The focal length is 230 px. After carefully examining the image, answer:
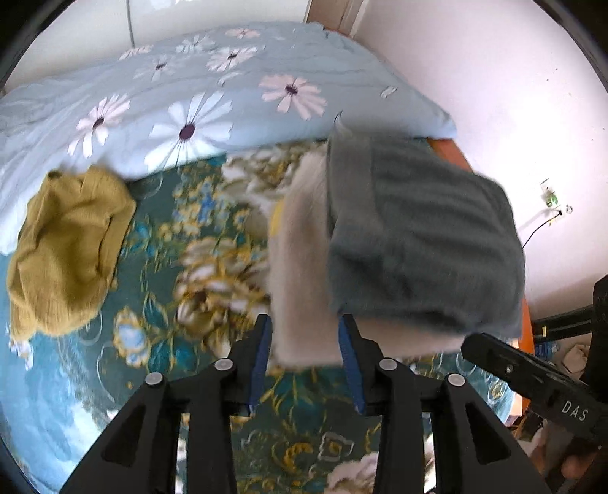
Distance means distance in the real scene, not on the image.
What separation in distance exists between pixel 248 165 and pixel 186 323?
0.285 metres

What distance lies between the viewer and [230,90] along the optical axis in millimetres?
393

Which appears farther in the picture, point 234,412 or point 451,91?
point 451,91

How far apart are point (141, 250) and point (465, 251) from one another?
417mm

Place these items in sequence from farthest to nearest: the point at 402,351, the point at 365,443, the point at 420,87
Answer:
1. the point at 420,87
2. the point at 365,443
3. the point at 402,351

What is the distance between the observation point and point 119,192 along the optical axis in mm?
302

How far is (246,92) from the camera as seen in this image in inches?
15.63

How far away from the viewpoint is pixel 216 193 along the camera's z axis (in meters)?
0.369

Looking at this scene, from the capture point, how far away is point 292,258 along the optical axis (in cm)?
18.5

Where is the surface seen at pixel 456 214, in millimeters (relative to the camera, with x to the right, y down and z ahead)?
(133, -30, 173)

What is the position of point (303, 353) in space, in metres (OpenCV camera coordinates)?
(-0.001, 0.079, 0.163)

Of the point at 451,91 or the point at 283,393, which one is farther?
the point at 451,91

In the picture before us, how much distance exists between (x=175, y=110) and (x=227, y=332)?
0.420 meters

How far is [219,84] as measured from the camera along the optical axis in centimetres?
39.8

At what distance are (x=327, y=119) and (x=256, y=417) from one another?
1.672ft

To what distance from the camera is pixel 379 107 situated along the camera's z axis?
0.443m

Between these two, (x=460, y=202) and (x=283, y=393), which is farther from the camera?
(x=283, y=393)

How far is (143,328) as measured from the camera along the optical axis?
0.267 metres

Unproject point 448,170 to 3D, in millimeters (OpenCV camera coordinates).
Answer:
(147, -80, 200)

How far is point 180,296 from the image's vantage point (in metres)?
0.296

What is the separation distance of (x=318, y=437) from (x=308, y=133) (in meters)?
0.504

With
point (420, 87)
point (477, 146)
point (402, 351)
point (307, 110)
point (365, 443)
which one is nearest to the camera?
point (402, 351)

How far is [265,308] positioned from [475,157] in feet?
5.551
